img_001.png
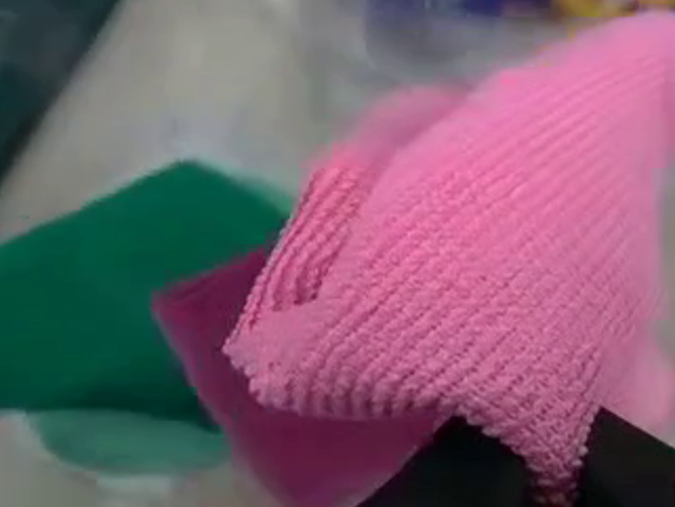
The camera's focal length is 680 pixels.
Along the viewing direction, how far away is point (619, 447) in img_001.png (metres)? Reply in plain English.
0.072 m.
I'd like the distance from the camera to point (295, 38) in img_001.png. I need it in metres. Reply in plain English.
The camera is 0.330 m from point (295, 38) in img_001.png.
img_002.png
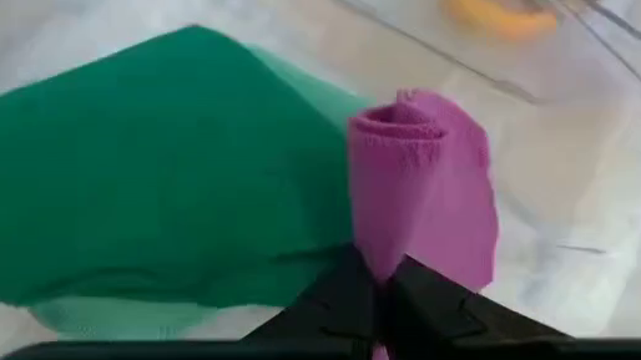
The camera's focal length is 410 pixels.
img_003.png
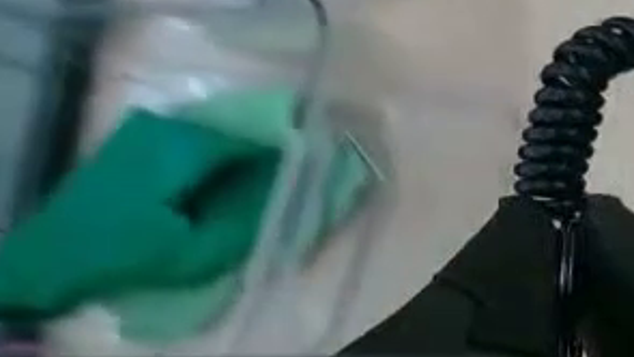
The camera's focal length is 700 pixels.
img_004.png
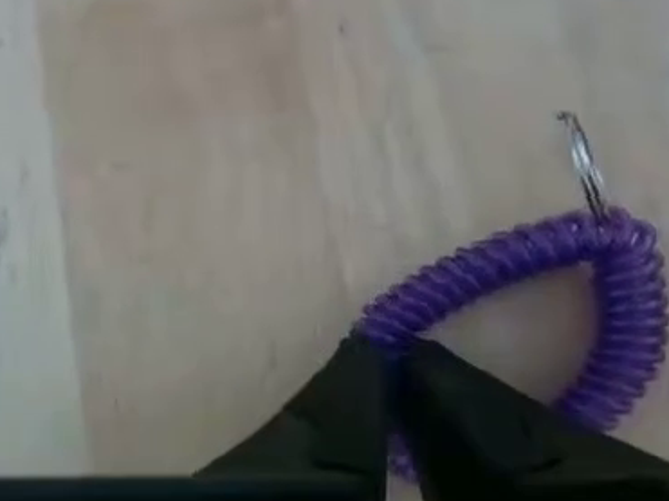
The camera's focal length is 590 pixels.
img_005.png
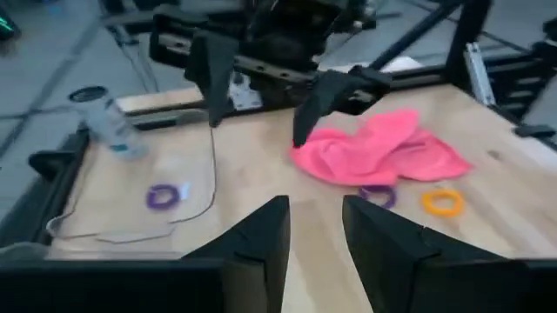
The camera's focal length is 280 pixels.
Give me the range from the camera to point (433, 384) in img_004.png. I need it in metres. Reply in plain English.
Point (433, 384) in img_004.png sits about 0.084 m away.
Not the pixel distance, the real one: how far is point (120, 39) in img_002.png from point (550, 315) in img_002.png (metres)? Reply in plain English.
My estimate is 0.243 m.
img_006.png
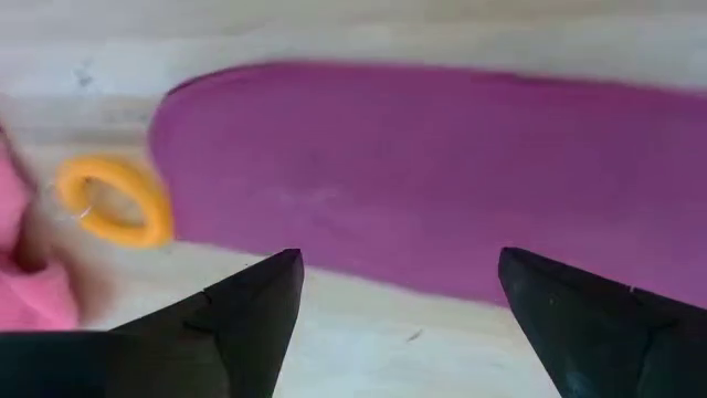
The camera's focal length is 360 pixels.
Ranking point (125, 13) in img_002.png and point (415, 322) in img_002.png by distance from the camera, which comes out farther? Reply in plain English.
Point (125, 13) in img_002.png is more distant.
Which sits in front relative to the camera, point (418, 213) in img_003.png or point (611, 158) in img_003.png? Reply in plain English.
Point (611, 158) in img_003.png is nearer the lens.
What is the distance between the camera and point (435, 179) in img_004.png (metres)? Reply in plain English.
It's roughly 0.106 m from the lens.
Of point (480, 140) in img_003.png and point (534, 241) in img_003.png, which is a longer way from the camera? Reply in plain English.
The more distant is point (480, 140) in img_003.png.
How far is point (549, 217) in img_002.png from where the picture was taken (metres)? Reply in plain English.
Around 0.206 m.
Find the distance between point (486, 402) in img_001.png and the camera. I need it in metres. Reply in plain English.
Around 0.081 m.
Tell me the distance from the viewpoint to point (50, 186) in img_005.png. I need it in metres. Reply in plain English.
Depth: 0.483 m.
